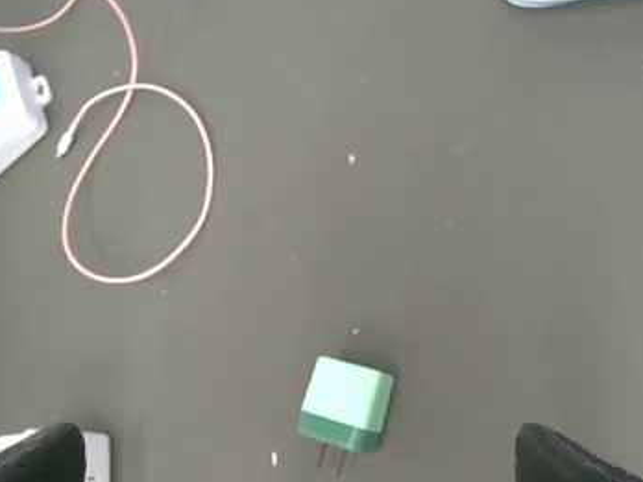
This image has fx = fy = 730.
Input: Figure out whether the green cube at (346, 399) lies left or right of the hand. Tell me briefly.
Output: From the hand's current position, the green cube at (346, 399) is to the right.
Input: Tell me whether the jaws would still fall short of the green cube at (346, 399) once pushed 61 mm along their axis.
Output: yes
